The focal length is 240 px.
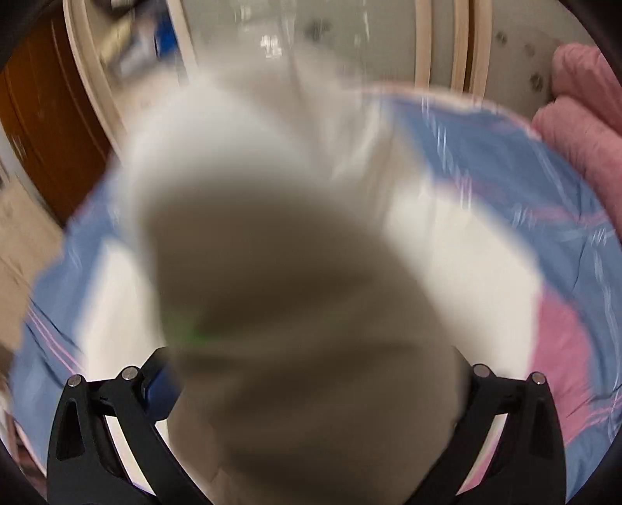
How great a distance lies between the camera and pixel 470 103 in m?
0.502

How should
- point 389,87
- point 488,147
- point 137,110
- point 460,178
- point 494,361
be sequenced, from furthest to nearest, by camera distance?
point 137,110, point 389,87, point 488,147, point 460,178, point 494,361

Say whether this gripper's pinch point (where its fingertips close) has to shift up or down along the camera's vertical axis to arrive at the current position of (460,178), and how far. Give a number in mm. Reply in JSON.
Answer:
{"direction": "up", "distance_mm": 157}

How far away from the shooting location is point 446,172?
32.2 cm

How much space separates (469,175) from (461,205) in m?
0.100

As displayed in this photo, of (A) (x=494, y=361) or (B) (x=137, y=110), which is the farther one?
(B) (x=137, y=110)

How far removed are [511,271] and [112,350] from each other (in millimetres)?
443

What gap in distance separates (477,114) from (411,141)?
340mm

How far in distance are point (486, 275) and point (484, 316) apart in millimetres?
46

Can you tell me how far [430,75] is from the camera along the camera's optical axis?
56.7 centimetres

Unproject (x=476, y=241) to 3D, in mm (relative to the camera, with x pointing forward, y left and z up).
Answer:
(227, -195, 14)

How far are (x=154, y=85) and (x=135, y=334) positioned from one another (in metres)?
1.049

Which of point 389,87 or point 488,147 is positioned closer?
point 488,147

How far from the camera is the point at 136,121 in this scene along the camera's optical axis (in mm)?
807

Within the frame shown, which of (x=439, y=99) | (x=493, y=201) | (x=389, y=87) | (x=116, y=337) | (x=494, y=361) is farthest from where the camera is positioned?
(x=389, y=87)

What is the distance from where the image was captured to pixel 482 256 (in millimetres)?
211

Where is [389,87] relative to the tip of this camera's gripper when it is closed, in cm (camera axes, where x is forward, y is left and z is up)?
(45.5, -25.4, 55.5)

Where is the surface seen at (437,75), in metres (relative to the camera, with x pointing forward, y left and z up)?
(0.559, -0.443, 0.614)

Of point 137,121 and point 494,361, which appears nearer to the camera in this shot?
point 494,361

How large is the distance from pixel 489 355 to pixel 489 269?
0.092 metres

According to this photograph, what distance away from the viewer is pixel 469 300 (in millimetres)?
185

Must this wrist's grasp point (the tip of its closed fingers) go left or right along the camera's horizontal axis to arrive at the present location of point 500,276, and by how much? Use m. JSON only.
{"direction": "right", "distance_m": 0.203}

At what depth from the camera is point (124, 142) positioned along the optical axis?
0.860m

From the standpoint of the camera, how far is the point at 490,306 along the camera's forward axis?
6.98 inches

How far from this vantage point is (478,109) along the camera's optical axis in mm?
471

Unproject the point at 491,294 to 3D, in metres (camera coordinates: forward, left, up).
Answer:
(0.183, -0.180, -0.040)

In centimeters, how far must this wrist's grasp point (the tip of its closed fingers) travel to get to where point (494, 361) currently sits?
17.7
